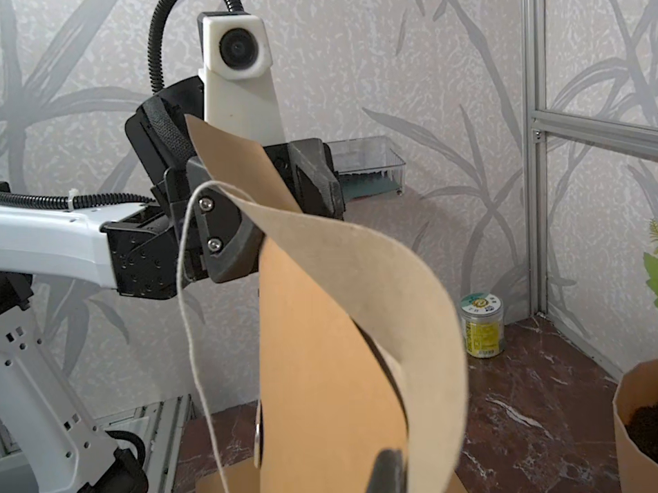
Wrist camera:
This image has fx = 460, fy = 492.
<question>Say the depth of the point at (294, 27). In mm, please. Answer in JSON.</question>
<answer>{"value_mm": 757}</answer>
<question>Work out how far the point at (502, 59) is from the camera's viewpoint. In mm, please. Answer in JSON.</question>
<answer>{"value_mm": 821}</answer>
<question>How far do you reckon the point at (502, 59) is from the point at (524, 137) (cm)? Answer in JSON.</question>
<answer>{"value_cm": 15.2}</answer>
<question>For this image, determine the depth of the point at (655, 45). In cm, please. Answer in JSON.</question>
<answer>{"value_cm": 56.4}</answer>
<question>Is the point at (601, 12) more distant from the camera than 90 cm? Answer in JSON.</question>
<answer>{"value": false}</answer>
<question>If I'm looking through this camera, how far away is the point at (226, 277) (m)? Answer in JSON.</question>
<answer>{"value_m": 0.269}</answer>
